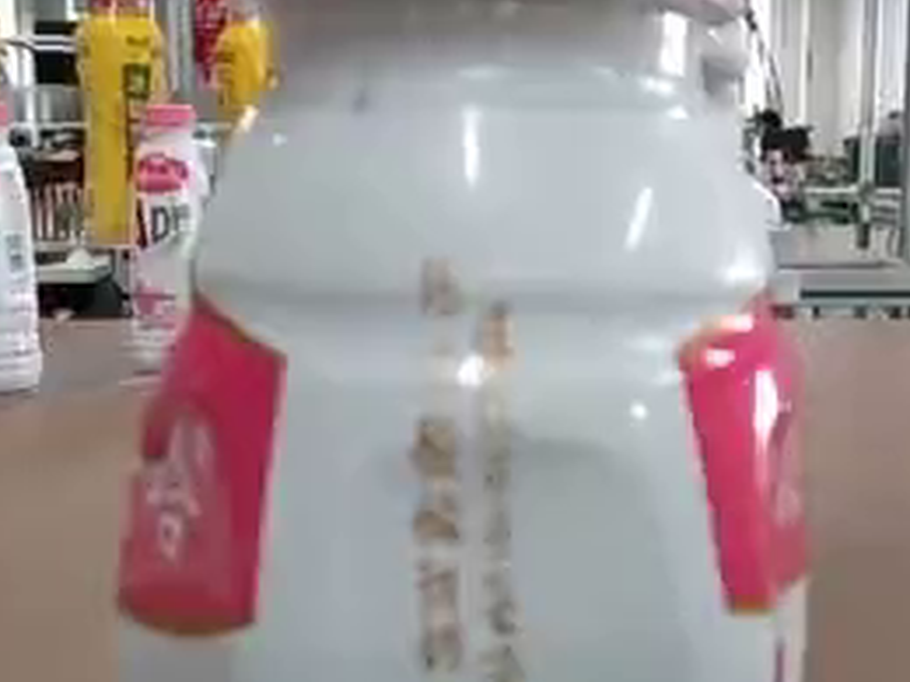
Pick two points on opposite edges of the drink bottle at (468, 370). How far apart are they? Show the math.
True size: about 4.9 cm
Edges: (162, 370), (796, 370)
Apparent size = 796 - 162 = 634 px
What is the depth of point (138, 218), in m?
1.018
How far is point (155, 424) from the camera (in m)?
0.105
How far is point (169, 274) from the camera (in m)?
1.011
